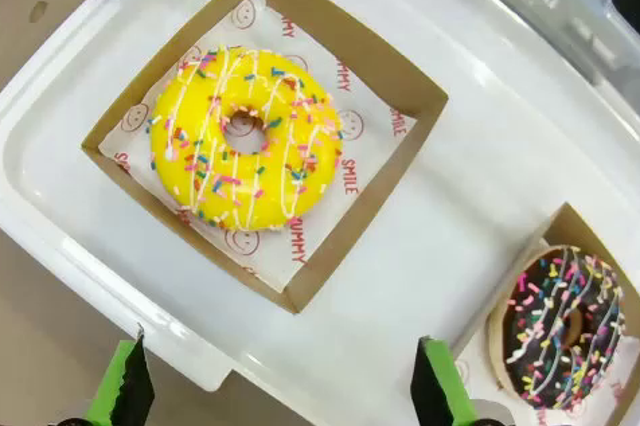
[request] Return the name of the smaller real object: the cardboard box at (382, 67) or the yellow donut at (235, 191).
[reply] The yellow donut.
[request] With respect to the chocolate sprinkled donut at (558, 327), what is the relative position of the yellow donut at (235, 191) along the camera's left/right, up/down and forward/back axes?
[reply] Left by 6.6 inches, up by 2.7 inches, back by 0.3 inches.
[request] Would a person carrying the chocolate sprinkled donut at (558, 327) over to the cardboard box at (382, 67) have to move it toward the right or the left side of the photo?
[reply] Left.
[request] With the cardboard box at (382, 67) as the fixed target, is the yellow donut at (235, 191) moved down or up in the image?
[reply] Up.
